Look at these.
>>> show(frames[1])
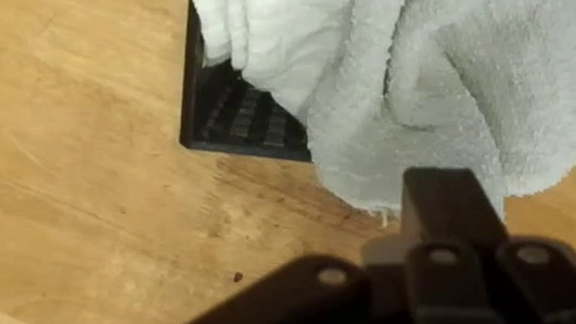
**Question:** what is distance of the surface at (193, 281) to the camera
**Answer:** 47.0 cm

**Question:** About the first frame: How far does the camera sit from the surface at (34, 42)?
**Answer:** 43.3 cm

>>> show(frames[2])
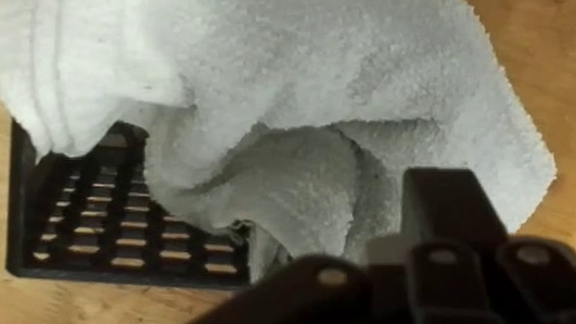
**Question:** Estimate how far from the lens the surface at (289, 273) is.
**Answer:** 12.2 cm

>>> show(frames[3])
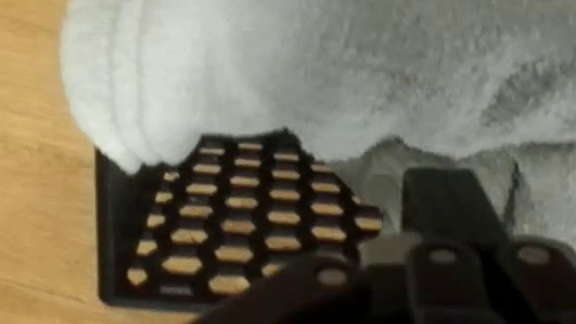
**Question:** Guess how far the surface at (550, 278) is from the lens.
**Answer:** 12.2 cm

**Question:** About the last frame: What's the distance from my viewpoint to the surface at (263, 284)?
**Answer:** 12.1 cm

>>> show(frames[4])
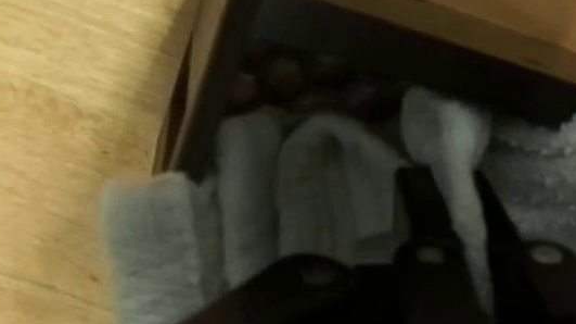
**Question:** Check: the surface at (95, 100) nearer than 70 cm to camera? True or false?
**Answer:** True

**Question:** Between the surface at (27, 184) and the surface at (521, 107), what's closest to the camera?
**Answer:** The surface at (521, 107)

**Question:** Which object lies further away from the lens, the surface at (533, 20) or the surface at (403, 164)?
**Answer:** The surface at (533, 20)

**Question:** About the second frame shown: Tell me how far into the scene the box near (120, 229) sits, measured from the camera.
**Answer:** 28.8 cm

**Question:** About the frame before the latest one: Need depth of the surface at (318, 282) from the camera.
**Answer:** 11.8 cm

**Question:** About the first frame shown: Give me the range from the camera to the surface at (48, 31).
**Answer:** 43.1 cm

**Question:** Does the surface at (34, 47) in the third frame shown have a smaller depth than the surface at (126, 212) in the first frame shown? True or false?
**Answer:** True

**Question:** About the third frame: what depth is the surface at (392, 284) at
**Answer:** 12.8 cm

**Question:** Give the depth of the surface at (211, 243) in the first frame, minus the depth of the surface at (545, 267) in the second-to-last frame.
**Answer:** 33.8 cm

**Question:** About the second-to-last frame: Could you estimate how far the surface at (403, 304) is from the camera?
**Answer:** 12.2 cm

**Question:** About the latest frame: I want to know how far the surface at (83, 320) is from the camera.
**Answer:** 31.1 cm

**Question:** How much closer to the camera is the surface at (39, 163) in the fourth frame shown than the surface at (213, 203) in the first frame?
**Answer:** 16.8 cm

